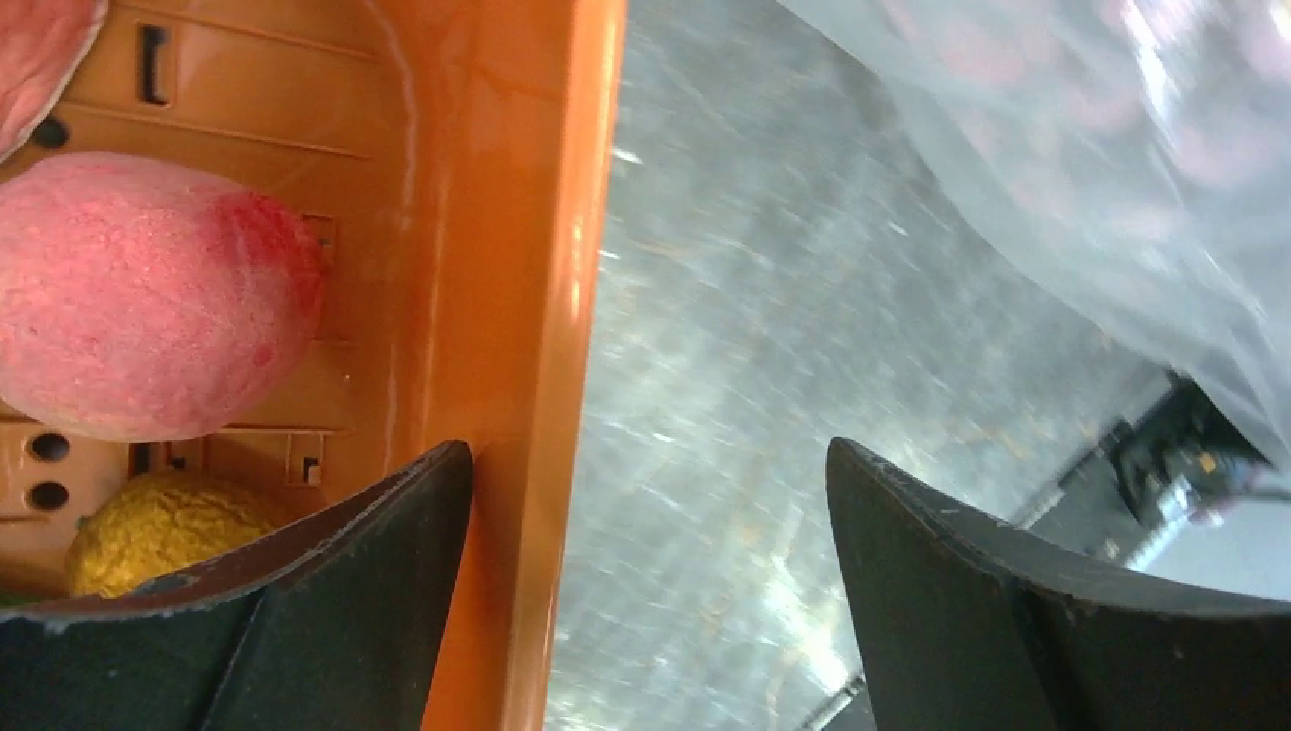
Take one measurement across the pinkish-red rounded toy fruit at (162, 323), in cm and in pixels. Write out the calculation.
Actual span ≈ 6.6 cm
Edge pixels: (162, 162), (162, 440)
Span in the image = 440 − 162 = 278 px
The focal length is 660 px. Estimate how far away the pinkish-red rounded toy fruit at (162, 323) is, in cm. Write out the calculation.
Depth = focal length × actual span ÷ span in the image = 660 × 6.6 ÷ 278 = 15.7 cm
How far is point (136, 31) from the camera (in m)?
0.17
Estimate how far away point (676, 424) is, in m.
0.32
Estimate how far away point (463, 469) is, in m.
0.14
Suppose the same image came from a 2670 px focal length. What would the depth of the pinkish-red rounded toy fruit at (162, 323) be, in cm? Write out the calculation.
Depth = focal length × actual span ÷ span in the image = 2670 × 6.6 ÷ 278 = 63.4 cm
